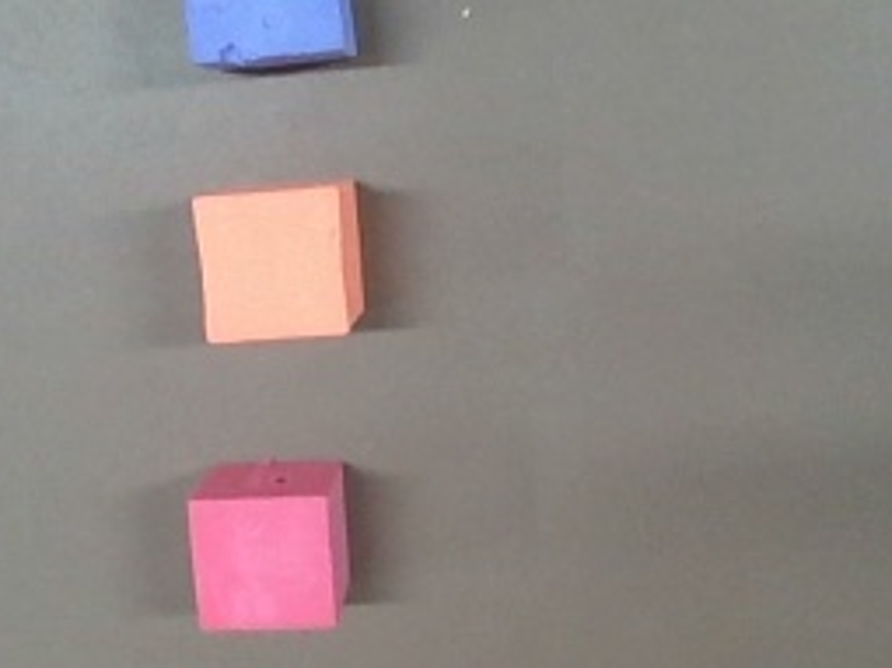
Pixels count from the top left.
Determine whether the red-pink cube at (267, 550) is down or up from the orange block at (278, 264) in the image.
down

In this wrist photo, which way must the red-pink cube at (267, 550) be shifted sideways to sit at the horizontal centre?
right

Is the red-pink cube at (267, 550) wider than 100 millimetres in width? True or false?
false

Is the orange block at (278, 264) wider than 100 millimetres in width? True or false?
false

